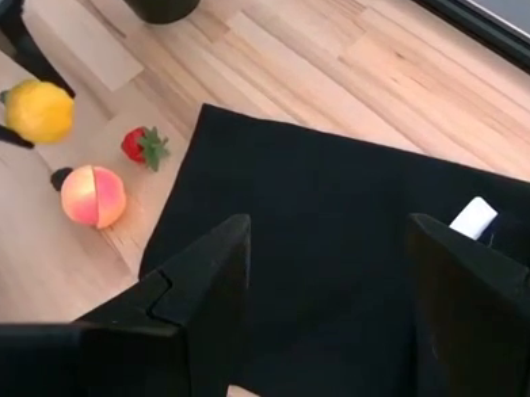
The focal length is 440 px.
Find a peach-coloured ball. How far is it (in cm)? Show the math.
Location: (94, 189)
Edge pixels: (61, 188), (125, 204)
Size in pixels = sqrt((125 - 61)^2 + (204 - 188)^2) = 66 px
Real size ≈ 5.3 cm
Distance = focal length * real size / size in pixels = 440 * 5.3 / 66 = 35.3 cm
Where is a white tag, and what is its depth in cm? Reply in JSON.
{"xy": [479, 214], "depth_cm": 36.3}
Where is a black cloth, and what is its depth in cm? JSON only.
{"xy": [328, 189], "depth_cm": 38.8}
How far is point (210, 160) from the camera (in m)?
0.409
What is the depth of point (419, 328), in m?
0.318
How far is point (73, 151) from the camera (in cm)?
43.2
